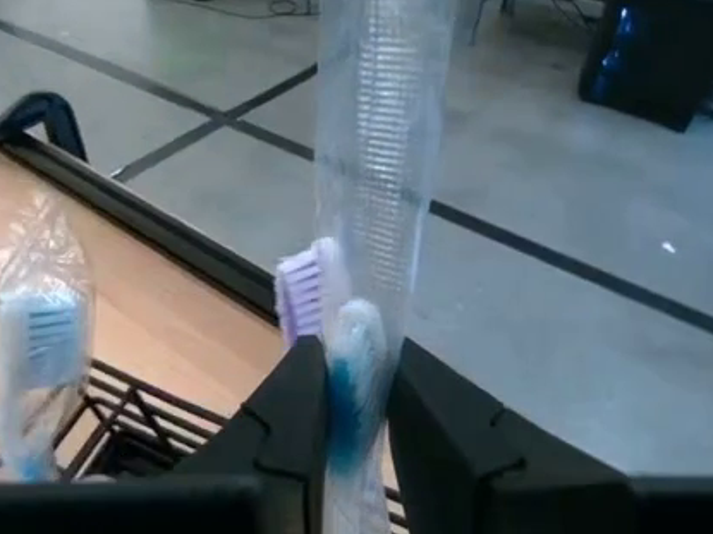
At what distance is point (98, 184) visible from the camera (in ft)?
1.35

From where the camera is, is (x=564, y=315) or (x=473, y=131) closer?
(x=564, y=315)

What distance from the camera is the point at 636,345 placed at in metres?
1.51

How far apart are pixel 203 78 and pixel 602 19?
1.69 metres

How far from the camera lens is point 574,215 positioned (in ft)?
6.25

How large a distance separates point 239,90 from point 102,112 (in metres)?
0.57

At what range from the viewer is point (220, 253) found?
0.36 meters

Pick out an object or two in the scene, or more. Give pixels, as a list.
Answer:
- wrapped toothbrush [366, 220]

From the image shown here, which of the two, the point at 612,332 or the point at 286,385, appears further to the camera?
the point at 612,332

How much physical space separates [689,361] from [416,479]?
164.8cm

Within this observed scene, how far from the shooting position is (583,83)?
2.52 meters

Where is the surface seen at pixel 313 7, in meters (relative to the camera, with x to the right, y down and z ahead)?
(-0.247, -1.459, 3.110)

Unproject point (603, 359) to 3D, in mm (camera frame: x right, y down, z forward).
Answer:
(622, 235, 1468)

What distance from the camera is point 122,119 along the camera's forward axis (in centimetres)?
210.8

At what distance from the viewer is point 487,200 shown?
192.9 cm

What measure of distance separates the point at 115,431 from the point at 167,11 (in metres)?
3.19

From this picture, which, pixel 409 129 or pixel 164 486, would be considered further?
pixel 409 129

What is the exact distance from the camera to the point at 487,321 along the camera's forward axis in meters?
1.52
